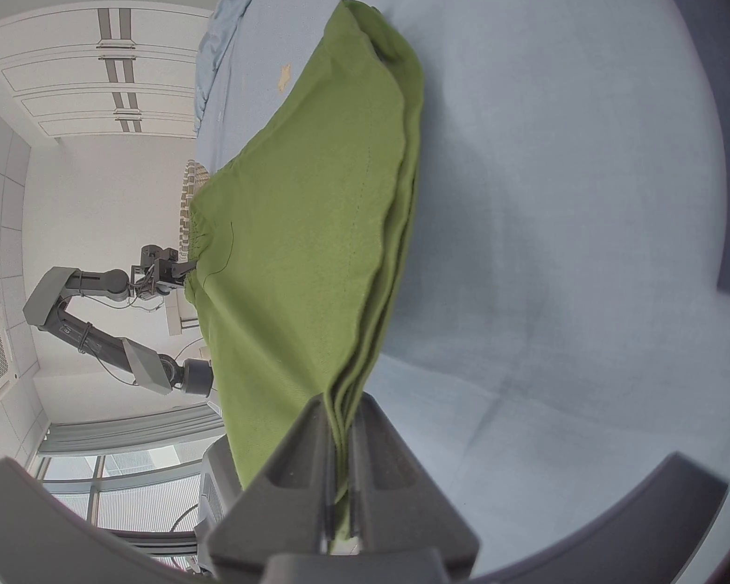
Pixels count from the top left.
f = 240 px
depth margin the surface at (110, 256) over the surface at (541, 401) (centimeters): 156.7
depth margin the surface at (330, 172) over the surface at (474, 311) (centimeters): 3.6
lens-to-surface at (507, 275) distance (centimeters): 8.7
